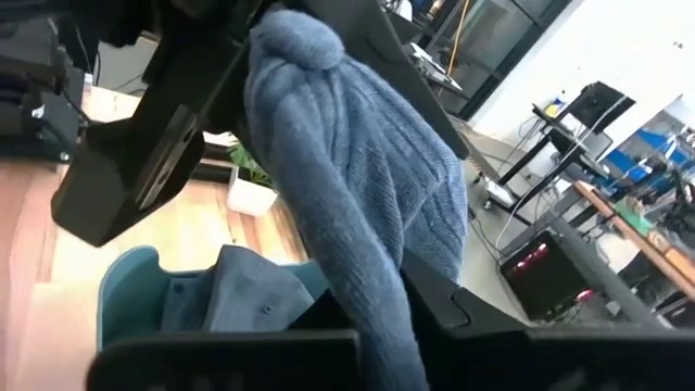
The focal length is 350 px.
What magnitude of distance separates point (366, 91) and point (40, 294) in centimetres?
40.0

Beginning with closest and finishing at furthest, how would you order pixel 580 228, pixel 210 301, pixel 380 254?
pixel 380 254
pixel 210 301
pixel 580 228

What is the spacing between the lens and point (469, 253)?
2725 millimetres

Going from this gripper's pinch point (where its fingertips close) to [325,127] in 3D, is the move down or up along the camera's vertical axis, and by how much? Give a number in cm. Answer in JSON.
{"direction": "up", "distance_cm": 3.5}

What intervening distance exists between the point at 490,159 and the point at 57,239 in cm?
448.2

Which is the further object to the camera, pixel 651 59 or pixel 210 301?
pixel 651 59

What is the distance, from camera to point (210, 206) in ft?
1.694

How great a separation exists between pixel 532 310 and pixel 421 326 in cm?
287.8

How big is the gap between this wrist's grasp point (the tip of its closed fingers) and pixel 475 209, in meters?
3.400

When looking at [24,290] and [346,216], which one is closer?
[346,216]

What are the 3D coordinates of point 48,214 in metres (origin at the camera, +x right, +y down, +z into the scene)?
(-0.338, 0.020, 0.382)

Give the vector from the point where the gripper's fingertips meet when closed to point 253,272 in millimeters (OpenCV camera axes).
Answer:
(-105, 52, 218)

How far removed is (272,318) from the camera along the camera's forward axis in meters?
0.304

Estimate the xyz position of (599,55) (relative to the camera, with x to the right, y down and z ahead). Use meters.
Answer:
(3.091, -1.774, 4.393)

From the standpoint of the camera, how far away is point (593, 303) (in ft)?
8.738

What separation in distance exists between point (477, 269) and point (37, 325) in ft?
8.623

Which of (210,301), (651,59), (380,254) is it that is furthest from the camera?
(651,59)

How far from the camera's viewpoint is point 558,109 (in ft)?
10.703

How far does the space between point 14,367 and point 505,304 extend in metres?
2.650

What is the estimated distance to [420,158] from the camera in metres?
0.097

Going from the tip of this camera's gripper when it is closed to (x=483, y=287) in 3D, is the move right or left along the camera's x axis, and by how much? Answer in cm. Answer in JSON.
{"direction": "right", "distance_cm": 90.7}

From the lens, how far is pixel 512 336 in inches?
1.56

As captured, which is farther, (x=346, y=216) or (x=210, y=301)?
(x=210, y=301)

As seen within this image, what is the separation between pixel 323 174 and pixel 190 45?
5.8cm

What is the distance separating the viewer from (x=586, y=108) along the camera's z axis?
303.0 centimetres

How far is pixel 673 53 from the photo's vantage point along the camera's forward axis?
4.135m

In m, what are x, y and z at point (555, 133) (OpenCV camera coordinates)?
(1.816, -0.574, 3.166)
